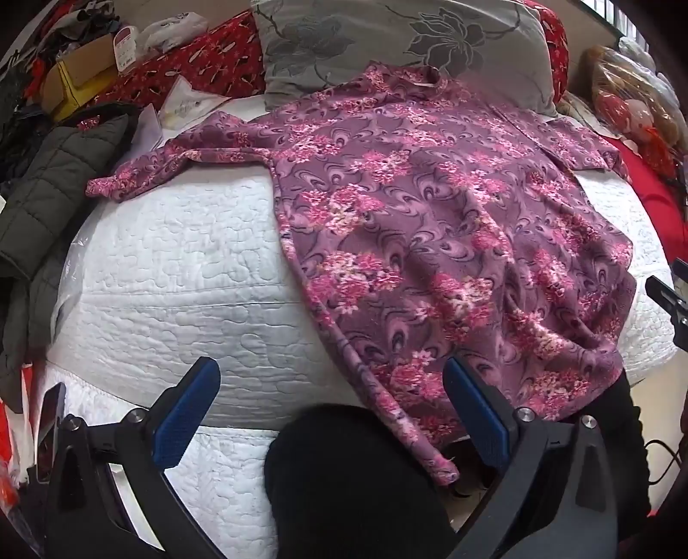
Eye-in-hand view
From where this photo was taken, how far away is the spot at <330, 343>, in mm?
It's about 194 mm away.

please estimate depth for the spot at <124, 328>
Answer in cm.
Roughly 23.4 cm.

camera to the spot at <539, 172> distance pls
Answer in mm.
265 mm.

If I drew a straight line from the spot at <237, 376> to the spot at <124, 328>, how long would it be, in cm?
About 16.6 cm apart.

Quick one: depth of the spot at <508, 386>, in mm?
It's roughly 168 mm from the lens.

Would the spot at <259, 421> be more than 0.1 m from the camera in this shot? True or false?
True

